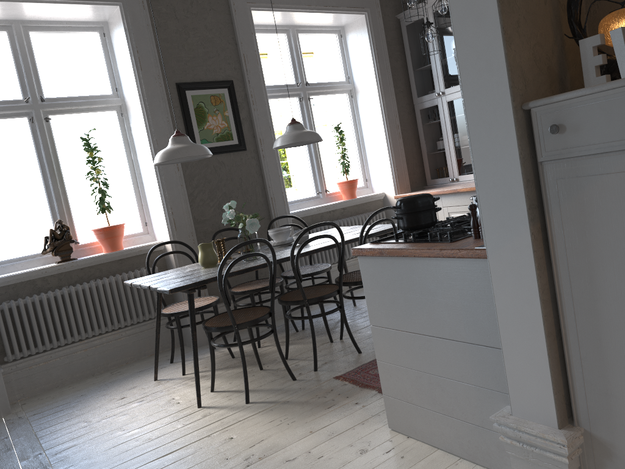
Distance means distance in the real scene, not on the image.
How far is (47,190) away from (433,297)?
11.3 feet

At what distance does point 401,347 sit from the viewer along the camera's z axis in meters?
2.28

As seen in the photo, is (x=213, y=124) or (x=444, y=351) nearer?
(x=444, y=351)

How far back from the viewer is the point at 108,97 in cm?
450

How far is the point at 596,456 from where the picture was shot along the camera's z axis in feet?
5.40

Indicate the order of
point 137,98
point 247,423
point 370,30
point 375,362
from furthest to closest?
point 370,30, point 137,98, point 375,362, point 247,423

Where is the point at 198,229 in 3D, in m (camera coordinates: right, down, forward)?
(-1.15, -0.04, 4.52)

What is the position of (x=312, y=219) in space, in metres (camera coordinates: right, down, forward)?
(-0.24, -0.15, 5.46)

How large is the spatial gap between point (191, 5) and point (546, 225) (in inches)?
155

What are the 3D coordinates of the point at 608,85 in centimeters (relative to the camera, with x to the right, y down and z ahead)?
(69, -38, 138)

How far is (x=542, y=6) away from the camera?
5.44ft

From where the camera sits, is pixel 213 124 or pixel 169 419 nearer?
pixel 169 419

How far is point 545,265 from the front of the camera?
64.6 inches

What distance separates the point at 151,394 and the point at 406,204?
7.41 feet

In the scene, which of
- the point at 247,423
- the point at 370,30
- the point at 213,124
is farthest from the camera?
the point at 370,30

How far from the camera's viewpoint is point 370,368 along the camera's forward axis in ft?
10.7

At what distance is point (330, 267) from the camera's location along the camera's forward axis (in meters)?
4.52

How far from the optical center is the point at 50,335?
4025 millimetres

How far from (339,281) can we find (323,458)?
1377 millimetres

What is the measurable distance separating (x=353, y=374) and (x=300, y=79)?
343 centimetres

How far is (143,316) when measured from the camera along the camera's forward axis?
4389 mm

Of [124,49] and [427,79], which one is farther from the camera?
[427,79]

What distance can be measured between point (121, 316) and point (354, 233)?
195 cm
